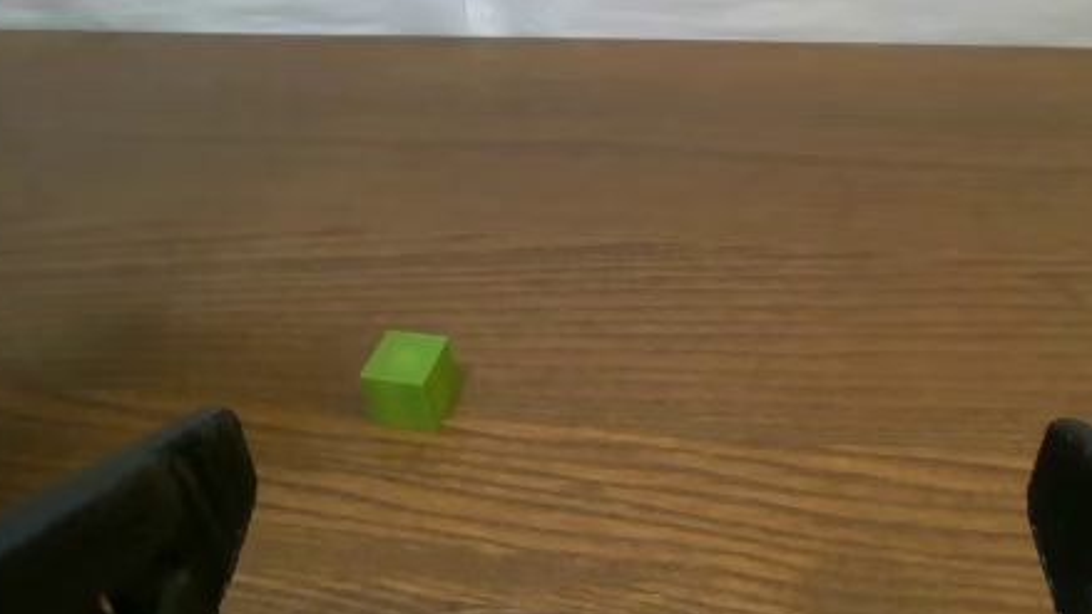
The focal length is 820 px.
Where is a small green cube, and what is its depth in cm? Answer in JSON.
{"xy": [409, 374], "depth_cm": 31.5}
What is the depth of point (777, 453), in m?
0.305
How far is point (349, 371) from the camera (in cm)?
35.0
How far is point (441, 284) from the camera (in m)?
0.398
